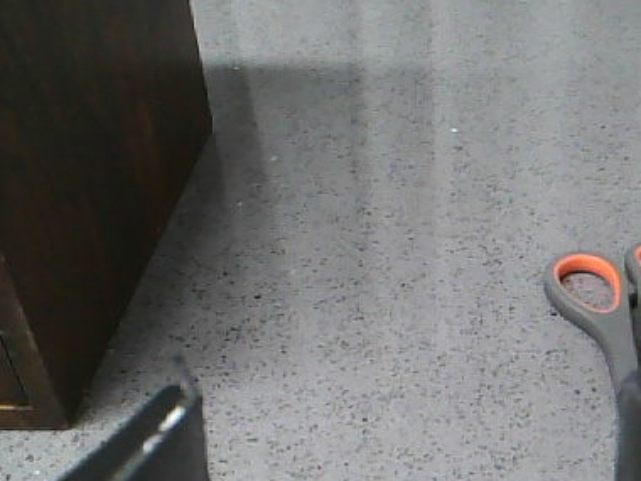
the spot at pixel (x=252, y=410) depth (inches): 14.2
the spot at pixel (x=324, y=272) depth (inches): 16.9
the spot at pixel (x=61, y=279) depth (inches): 13.7
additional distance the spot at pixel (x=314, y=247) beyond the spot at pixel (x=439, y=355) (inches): 2.8
